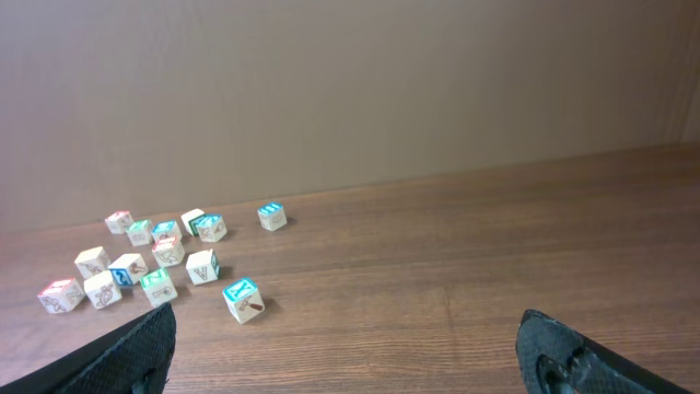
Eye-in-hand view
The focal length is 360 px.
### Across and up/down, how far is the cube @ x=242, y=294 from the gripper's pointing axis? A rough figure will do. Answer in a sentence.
The alignment correction needed for the cube @ x=242, y=294 in the gripper's frame is 11 centimeters to the left and 17 centimeters down.

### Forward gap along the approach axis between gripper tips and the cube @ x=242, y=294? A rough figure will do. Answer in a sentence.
For the fingertips to be even with the cube @ x=242, y=294, the arm must advance 21 centimeters.

